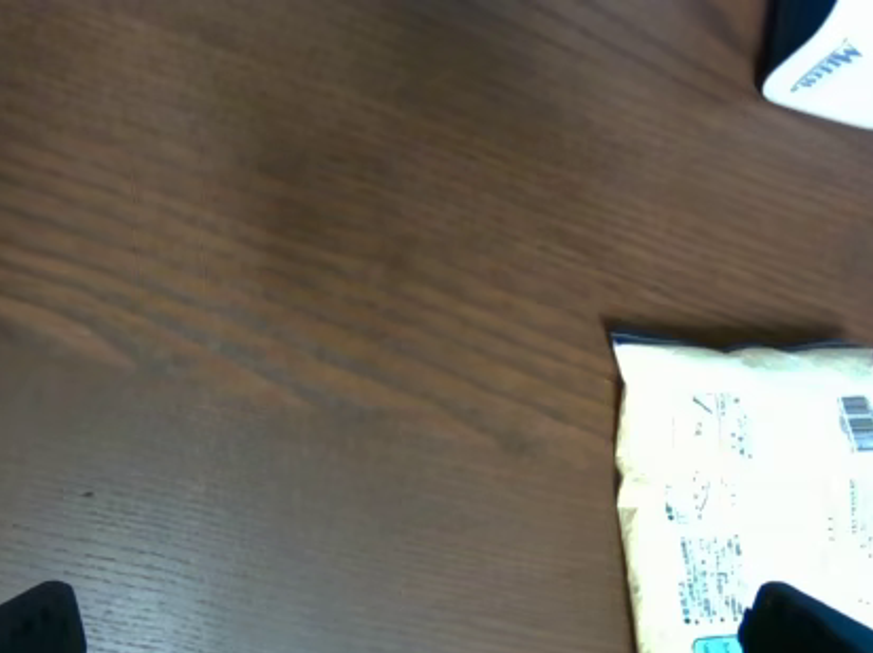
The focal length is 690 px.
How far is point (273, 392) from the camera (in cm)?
29.4
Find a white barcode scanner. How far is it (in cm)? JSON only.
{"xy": [869, 62], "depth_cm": 30.4}
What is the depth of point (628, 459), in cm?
31.3
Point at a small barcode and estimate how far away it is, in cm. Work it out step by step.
Pixel: (859, 415)
Edges: (855, 397), (868, 450)
Span in pixels = sqrt((868 - 855)^2 + (450 - 397)^2) = 55 px
Physical span: about 2.4 cm
Distance = focal length * physical span / span in pixels = 690 * 2.4 / 55 = 30.1 cm
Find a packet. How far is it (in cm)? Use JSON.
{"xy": [762, 499], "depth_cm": 29.9}
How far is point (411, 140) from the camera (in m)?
0.307
